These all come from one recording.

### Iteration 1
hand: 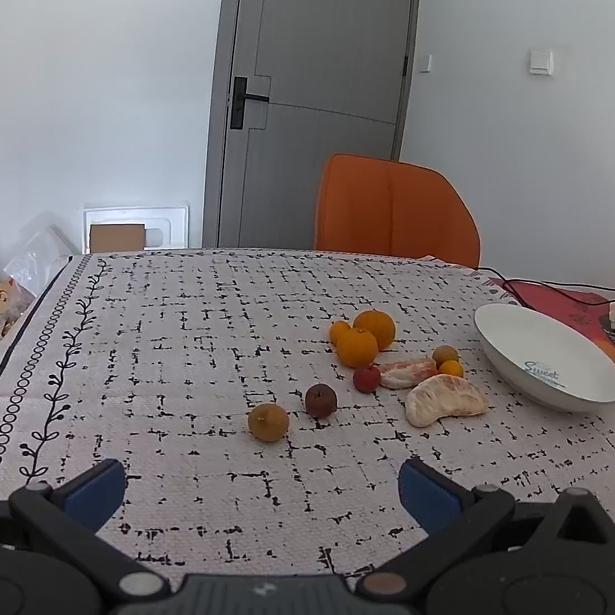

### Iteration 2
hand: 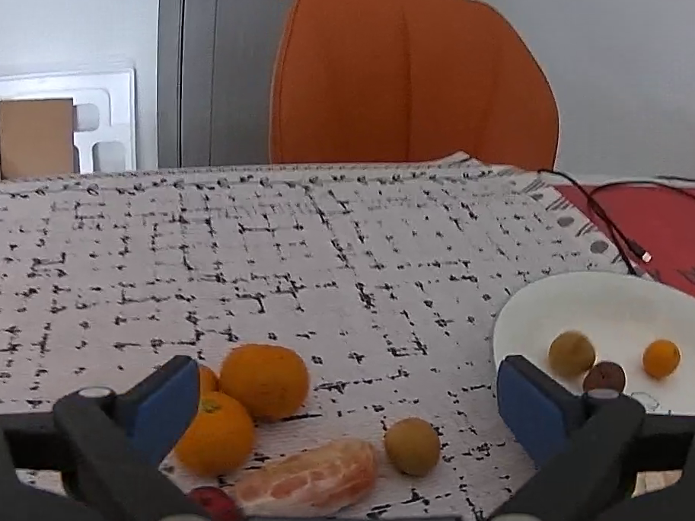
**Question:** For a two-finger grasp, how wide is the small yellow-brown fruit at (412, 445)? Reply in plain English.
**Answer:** 27mm

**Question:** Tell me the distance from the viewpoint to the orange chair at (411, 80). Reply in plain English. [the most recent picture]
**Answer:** Approximately 834mm.

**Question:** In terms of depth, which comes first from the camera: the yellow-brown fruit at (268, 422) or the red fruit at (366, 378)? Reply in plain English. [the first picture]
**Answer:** Pretty sure it's the yellow-brown fruit.

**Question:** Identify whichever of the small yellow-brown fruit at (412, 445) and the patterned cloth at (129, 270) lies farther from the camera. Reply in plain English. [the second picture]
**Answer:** That would be the patterned cloth.

